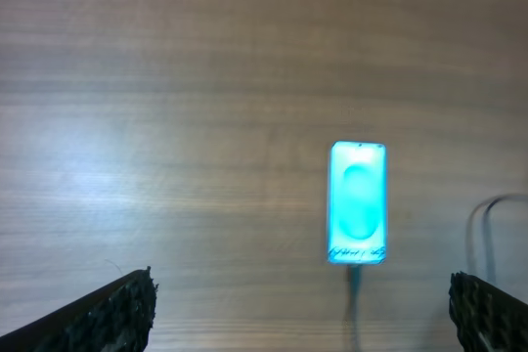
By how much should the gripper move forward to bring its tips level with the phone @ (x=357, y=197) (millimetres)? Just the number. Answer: 268
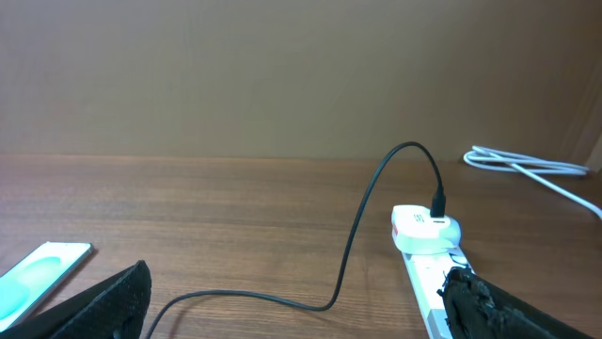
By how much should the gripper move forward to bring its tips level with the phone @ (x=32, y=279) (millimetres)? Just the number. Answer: 175
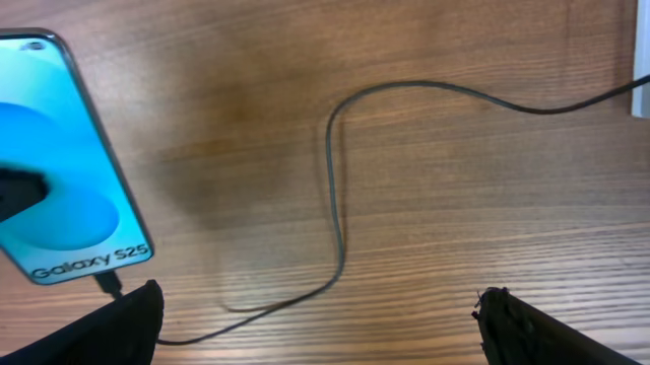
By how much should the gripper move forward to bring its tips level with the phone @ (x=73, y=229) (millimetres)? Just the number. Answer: 83
